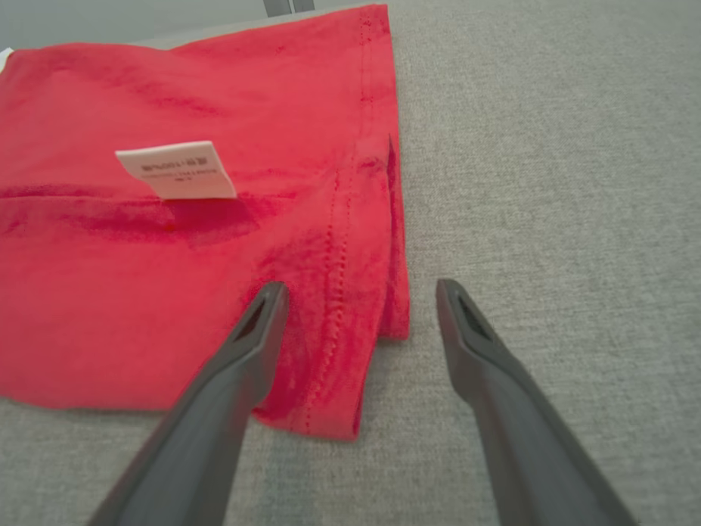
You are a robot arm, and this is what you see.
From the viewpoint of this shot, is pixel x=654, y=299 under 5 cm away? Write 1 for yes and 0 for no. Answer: 0
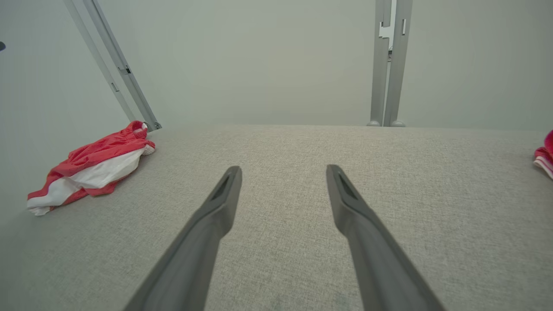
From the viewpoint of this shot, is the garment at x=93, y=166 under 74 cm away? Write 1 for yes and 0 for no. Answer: 1
